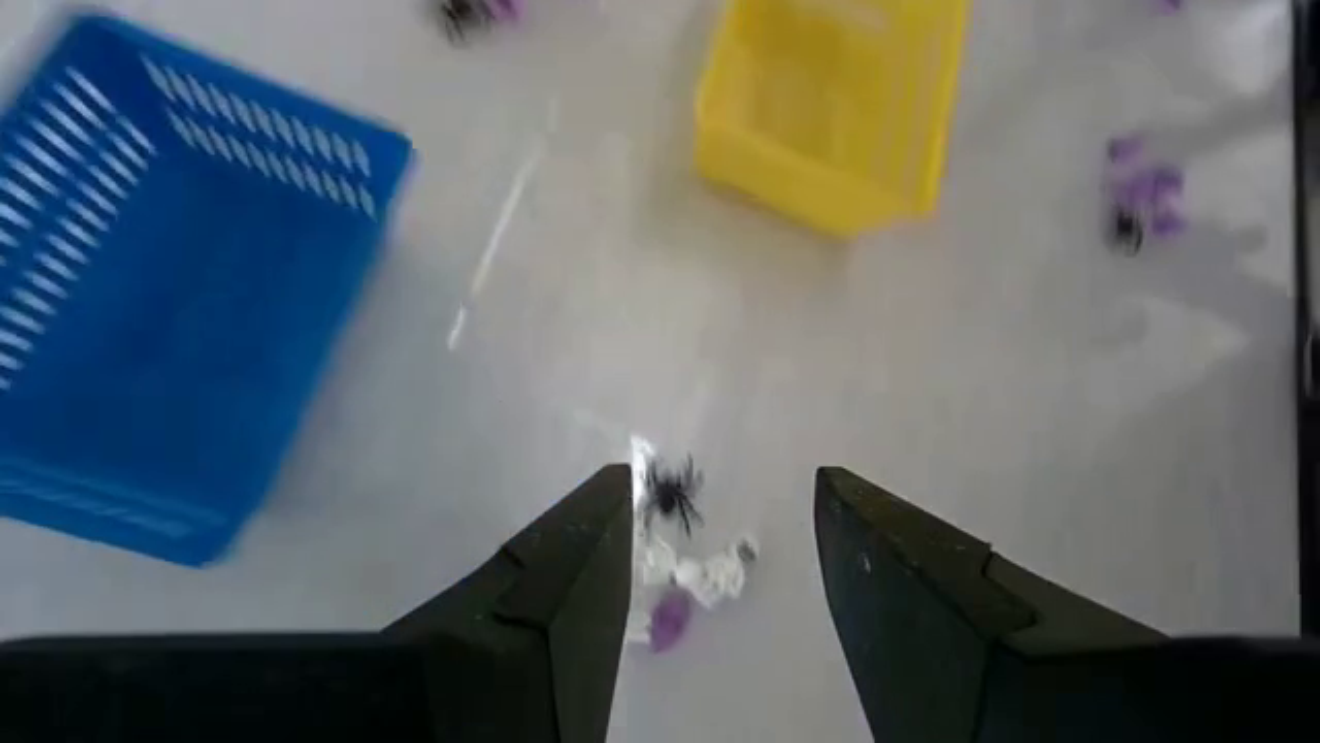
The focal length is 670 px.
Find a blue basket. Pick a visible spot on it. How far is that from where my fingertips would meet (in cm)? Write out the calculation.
Where the fingertips would meet: at (727, 495), depth: about 11.0 cm
Blue basket: at (199, 188), depth: about 26.0 cm
Forward = object depth - fingertip depth = 26.0 - 11.0 = 15.0 cm
Right of the fingertips: about -19.4 cm
Down from the fingertips: about -9.4 cm
Total distance = sqrt(forward^2 + right^2 + down^2) = sqrt(15.0^2 + (-19.4)^2 + (-9.4)^2) = 26.3 cm
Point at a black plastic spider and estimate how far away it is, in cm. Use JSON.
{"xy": [671, 486], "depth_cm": 29.0}
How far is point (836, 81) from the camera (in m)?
0.36
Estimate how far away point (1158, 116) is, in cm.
43.0
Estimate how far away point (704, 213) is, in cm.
32.3
